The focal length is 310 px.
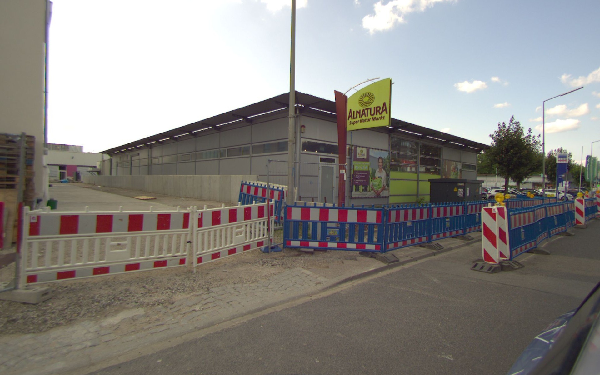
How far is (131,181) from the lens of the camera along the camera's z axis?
25.9m

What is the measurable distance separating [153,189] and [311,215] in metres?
17.9

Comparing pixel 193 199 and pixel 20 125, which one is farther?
pixel 193 199

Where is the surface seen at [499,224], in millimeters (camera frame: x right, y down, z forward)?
(3820, 732, 5822)

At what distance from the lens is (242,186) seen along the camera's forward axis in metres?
10.3

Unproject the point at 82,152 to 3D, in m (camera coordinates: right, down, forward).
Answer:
(-47.47, -6.78, 68.93)

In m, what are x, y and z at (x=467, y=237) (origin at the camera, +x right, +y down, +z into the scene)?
(5.14, 1.56, 9.29)

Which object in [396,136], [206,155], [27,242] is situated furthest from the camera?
[206,155]

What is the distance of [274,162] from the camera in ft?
51.2

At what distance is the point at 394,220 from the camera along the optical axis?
22.2ft

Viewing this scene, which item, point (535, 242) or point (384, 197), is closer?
point (535, 242)

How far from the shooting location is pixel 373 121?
11.9 metres

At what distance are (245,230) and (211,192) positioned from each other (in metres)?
6.78

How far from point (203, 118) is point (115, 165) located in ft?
102

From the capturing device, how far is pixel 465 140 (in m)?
24.2

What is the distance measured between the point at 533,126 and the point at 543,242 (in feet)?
66.4

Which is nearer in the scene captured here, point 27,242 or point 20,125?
point 27,242

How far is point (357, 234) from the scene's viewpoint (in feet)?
30.2

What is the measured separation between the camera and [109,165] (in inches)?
1785

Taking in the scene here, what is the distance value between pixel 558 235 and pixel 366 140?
9662mm

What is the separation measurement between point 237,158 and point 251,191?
8.71 meters

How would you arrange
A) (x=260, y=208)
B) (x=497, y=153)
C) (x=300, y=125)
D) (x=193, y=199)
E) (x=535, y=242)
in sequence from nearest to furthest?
(x=260, y=208)
(x=535, y=242)
(x=300, y=125)
(x=193, y=199)
(x=497, y=153)

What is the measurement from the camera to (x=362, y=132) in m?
17.4
